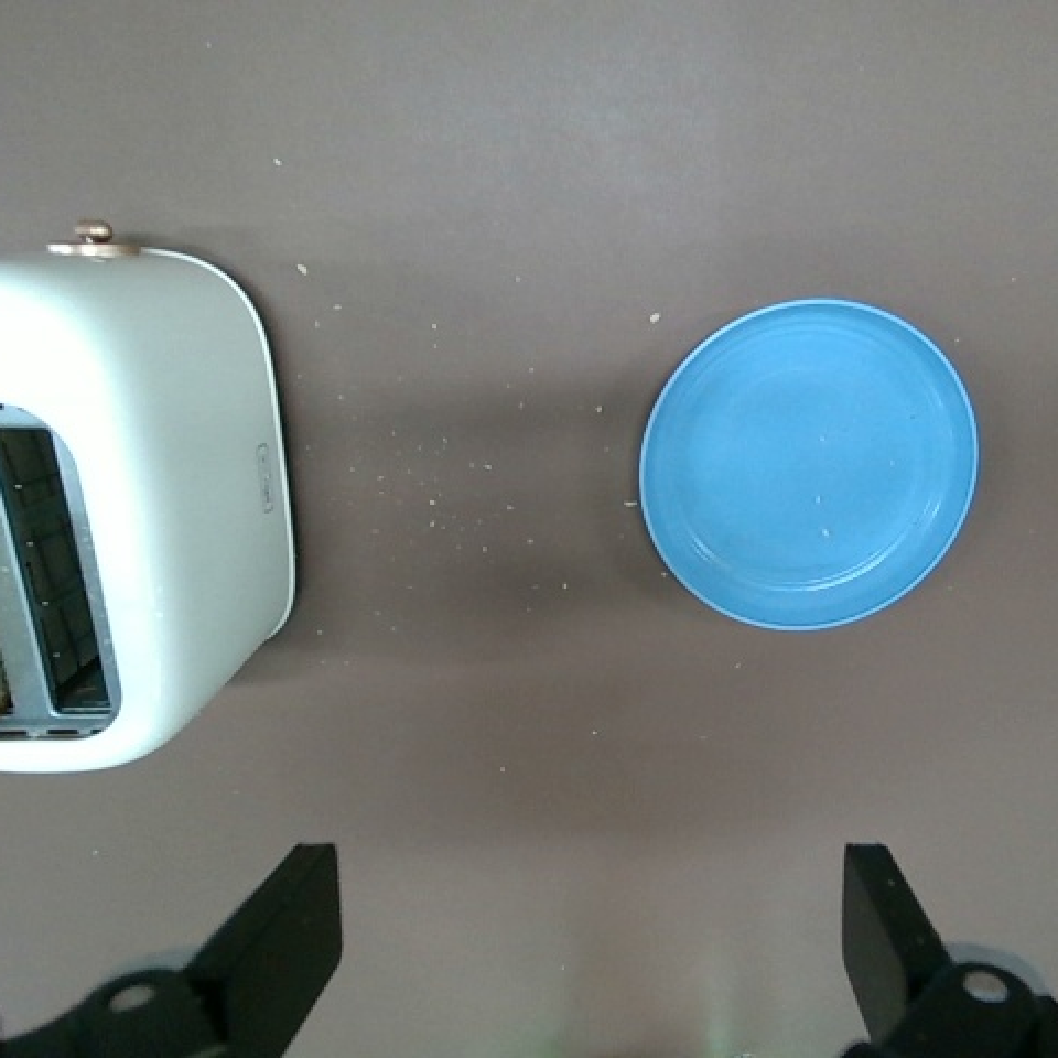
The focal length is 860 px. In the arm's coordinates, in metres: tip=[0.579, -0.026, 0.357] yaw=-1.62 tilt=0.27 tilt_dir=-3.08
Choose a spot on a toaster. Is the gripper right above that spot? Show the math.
Toaster: at (109, 435)
Going straight down, the gripper lands at: (609, 426)
Offset right in the image ≈ -0.195 m
Offset up in the image ≈ 0.039 m
Image right, in the arm's axes = (cos(yaw), sin(yaw)) = (cos(-1.62), sin(-1.62)) = (-0.049, -0.999)
Image up, in the arm's axes = (-sin(yaw), cos(yaw)) = (0.999, -0.049)
Move = offset right × image right + offset up × image up = -0.195 × (-0.049, -0.999) + 0.039 × (0.999, -0.049) = (0.049, 0.193) m
New position = tip + move = (0.579, -0.026) + (0.049, 0.193) = (0.628, 0.167) m
Distance to move = √(0.049² + 0.193²) = 0.199 m
Lined up (within 0.02 m)? 0.199 ≥ 0.02, so no
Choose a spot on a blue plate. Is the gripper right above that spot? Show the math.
Blue plate: at (810, 450)
Going straight down, the gripper lands at: (609, 426)
Offset right in the image ≈ 0.119 m
Offset up in the image ≈ -0.017 m
Image right, in the arm's axes = (cos(yaw), sin(yaw)) = (cos(-1.62), sin(-1.62)) = (-0.049, -0.999)
Image up, in the arm's axes = (-sin(yaw), cos(yaw)) = (0.999, -0.049)
Move = offset right × image right + offset up × image up = 0.119 × (-0.049, -0.999) + (-0.017) × (0.999, -0.049) = (-0.023, -0.118) m
New position = tip + move = (0.579, -0.026) + (-0.023, -0.118) = (0.556, -0.144) m
Distance to move = √((-0.023)² + (-0.118)²) = 0.120 m
Lined up (within 0.02 m)? 0.120 ≥ 0.02, so no
